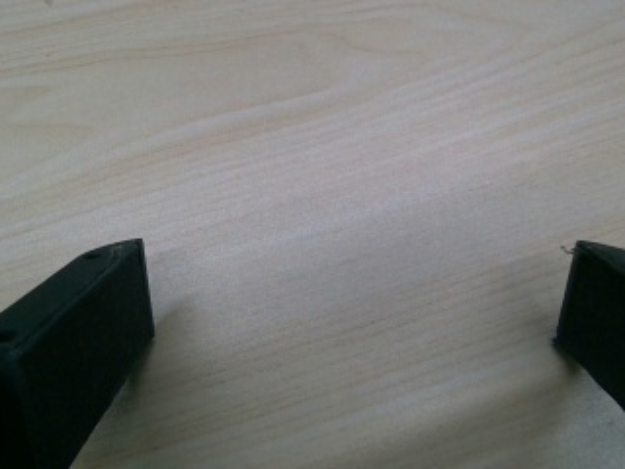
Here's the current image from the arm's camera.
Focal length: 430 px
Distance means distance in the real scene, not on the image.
Pixel (221, 358) lies at a distance from pixel (362, 53) of about 10.6 cm.
In the depth comparison of pixel (362, 53) and pixel (532, 188), the closer one is pixel (532, 188).
For pixel (442, 165) versus pixel (110, 399), the deeper object is pixel (442, 165).
Of pixel (604, 342) and pixel (221, 358), the one in front from the camera's view is pixel (604, 342).
As far as I can tell, pixel (596, 370) is 7.8 cm from the camera.
Pixel (604, 342) and pixel (442, 165) are 6.1 cm apart.
